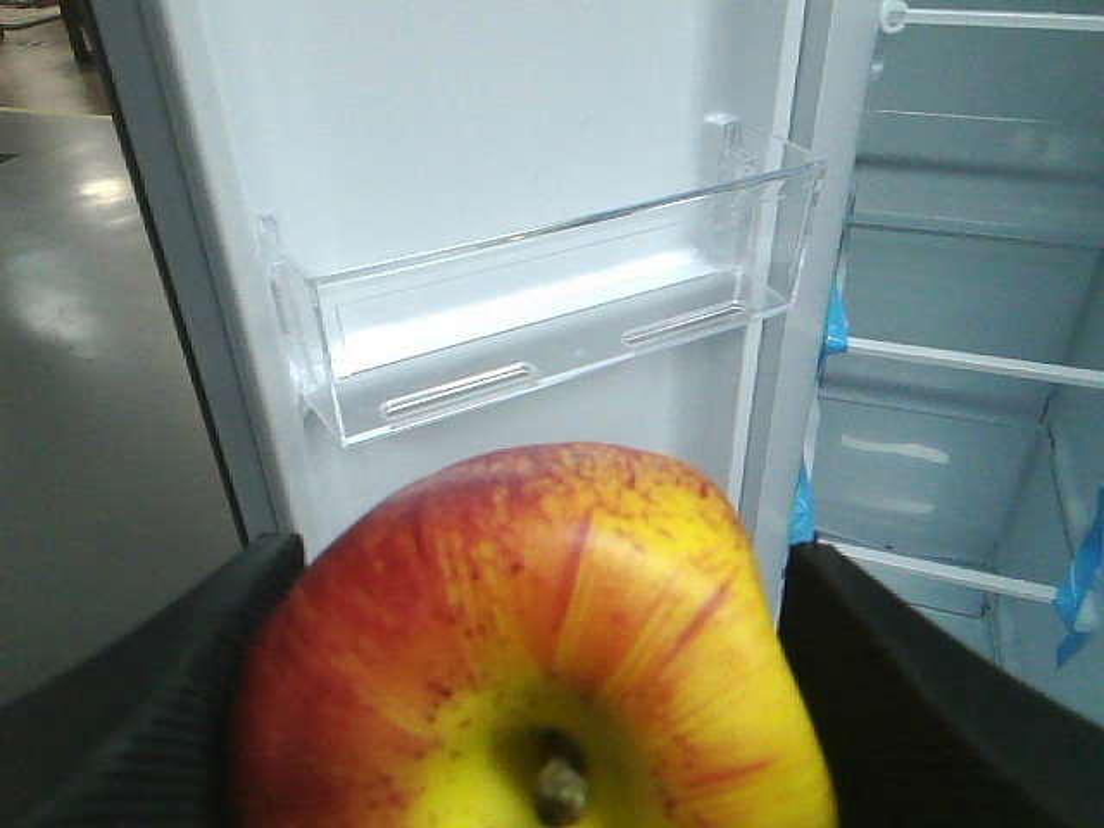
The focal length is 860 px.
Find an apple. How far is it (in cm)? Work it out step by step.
Location: (535, 642)
Edge pixels: (257, 635), (775, 635)
Size in the image = 775 - 257 = 518 px
Real size ≈ 5.4 cm
Distance = focal length * real size / size in the image = 860 * 5.4 / 518 = 9.0 cm
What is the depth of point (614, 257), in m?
0.492
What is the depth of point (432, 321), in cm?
44.8
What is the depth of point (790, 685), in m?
0.090
